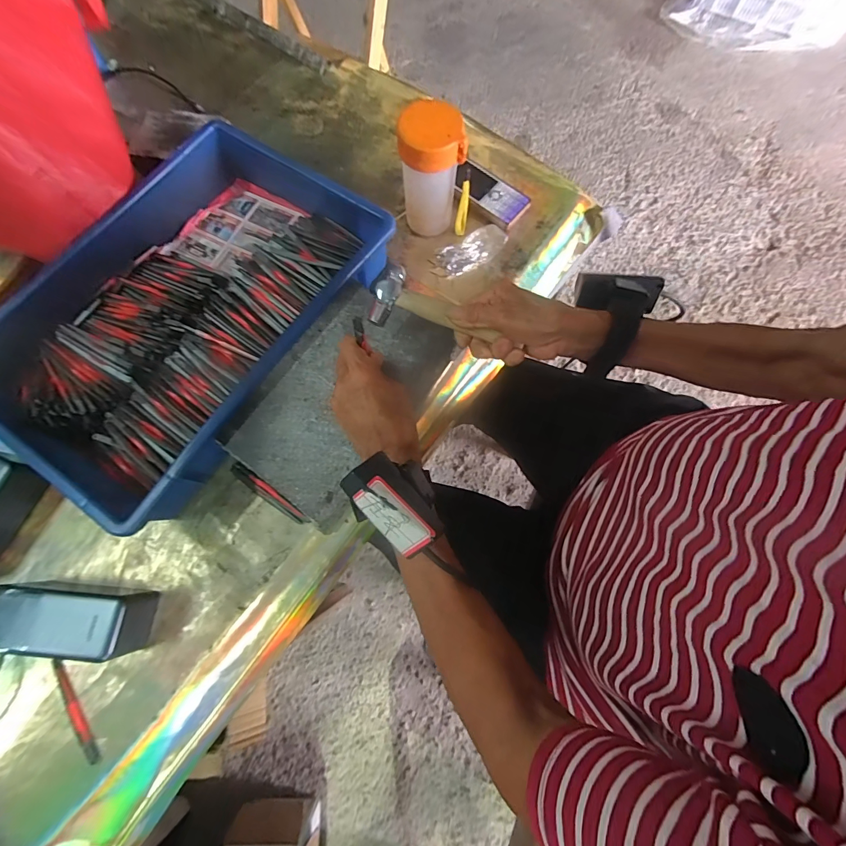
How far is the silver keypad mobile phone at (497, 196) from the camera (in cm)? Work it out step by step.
Edges: (456, 172), (528, 209)
Real size parallel to the image plane: about 11.0 cm
Size in the image = sqrt((528 - 456)^2 + (209 - 172)^2) = 81 px
Focal length: about 380 px
Distance from the camera = focal length * real size / size in the image = 380 * 11.0 / 81 = 51.6 cm
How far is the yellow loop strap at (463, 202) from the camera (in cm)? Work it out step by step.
Edges: (470, 169), (458, 236)
Real size parallel to the image plane: about 8.3 cm
Size in the image = sqrt((470 - 458)^2 + (236 - 169)^2) = 68 px
Distance from the camera = focal length * real size / size in the image = 380 * 8.3 / 68 = 46.4 cm
